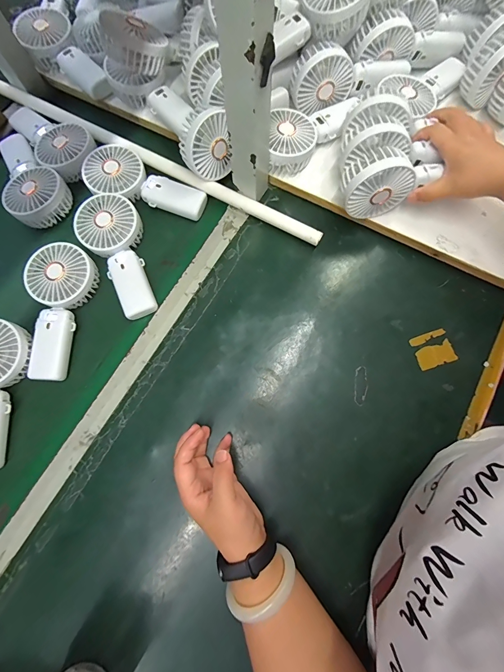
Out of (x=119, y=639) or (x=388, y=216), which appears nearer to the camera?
(x=119, y=639)

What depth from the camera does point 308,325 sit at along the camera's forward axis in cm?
43.6

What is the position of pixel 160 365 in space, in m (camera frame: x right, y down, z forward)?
(-0.120, 0.038, 0.420)

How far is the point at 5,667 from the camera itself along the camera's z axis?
34.2 centimetres

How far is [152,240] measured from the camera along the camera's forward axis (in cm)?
48.1

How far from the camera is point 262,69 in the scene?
0.305 meters

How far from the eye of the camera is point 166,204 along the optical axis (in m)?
0.478

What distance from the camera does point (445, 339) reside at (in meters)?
0.433

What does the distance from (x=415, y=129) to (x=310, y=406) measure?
40.1 centimetres

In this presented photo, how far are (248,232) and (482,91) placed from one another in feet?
1.301

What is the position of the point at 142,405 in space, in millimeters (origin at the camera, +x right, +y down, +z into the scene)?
(-139, 88, 406)

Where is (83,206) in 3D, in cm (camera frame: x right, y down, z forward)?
(-23.6, -18.3, 44.9)

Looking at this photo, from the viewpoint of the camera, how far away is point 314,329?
435 millimetres

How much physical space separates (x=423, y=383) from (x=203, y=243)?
0.367 m

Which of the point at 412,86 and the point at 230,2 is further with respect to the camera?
the point at 412,86

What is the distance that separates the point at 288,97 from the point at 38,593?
71.2 centimetres

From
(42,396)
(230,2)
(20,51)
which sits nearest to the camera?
(230,2)

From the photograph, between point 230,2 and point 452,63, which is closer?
point 230,2

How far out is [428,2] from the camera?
1.504ft

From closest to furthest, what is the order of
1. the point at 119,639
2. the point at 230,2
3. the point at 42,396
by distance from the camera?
the point at 230,2 → the point at 119,639 → the point at 42,396

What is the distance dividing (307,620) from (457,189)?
508mm

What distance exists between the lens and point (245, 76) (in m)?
0.306

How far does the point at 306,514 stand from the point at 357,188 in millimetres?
400
